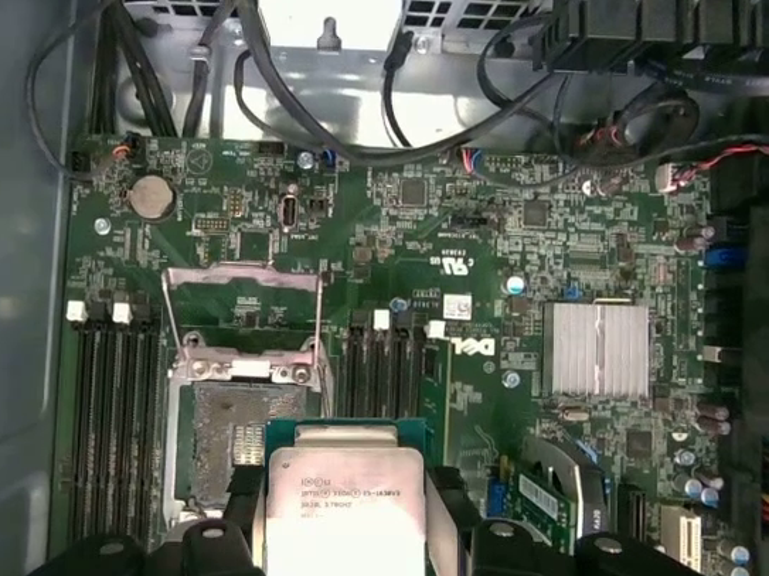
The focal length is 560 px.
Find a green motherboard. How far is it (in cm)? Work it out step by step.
Location: (436, 255)
Endpoints: (62, 347), (700, 330)
Apparent size = √((700 - 62)² + (347 - 330)²) = 638 px
True size ≈ 29.9 cm
Depth = focal length × true size / apparent size = 560 × 29.9 / 638 = 26.2 cm
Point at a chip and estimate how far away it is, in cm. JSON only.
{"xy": [411, 186], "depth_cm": 26.6}
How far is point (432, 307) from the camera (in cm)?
26.3
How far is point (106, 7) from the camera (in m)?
0.27
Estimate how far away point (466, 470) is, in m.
0.26
